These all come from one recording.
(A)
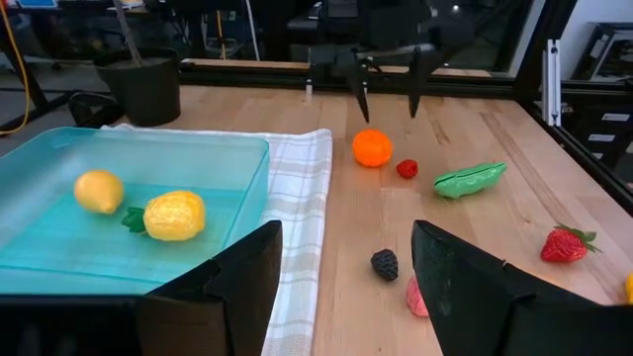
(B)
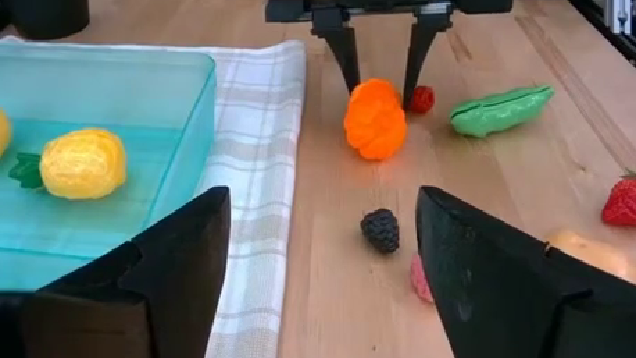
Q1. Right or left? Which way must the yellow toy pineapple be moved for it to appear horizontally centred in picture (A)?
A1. right

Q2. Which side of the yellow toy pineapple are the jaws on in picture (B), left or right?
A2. right

